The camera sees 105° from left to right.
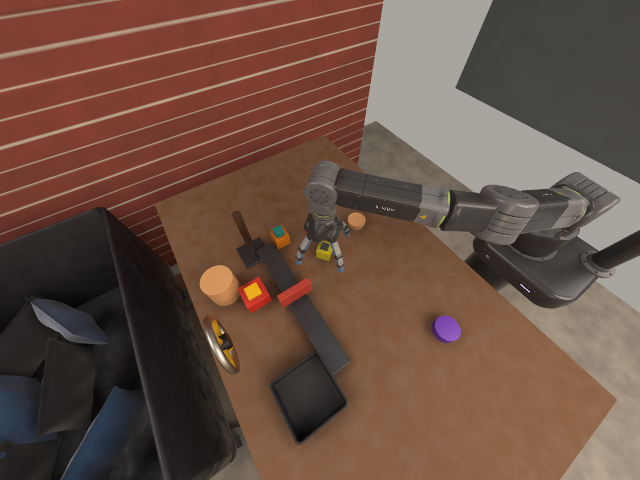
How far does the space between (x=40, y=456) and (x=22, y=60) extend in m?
1.189

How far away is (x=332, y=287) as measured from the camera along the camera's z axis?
2.523 ft

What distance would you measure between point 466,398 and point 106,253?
1.408m

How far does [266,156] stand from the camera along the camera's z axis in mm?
1470

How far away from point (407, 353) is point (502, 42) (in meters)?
3.241

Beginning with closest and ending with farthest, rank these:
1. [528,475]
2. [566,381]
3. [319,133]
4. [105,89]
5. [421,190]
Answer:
[421,190], [528,475], [566,381], [105,89], [319,133]

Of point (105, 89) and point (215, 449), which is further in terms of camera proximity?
point (105, 89)

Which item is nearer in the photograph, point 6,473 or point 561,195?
point 561,195

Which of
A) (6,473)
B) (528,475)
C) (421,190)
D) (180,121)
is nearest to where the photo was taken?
(421,190)

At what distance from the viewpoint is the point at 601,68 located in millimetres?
1973

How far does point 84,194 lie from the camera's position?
107.4 cm

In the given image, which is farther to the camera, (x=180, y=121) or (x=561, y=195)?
(x=180, y=121)

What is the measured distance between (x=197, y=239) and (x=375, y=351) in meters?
0.688

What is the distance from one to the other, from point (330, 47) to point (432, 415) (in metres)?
1.530

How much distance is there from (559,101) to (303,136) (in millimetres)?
2512

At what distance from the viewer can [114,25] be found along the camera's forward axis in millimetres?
784

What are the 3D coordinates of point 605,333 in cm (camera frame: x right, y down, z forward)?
(166.0, 54.4, 142.9)

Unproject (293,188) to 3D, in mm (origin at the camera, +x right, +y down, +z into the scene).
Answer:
(-108, -210, 1003)

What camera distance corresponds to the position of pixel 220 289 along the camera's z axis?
0.672 m

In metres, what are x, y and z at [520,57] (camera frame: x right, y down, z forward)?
(1.918, -1.746, 2.353)

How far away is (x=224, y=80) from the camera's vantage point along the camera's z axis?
106.5cm

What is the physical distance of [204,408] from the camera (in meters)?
0.823

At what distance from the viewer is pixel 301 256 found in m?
0.676
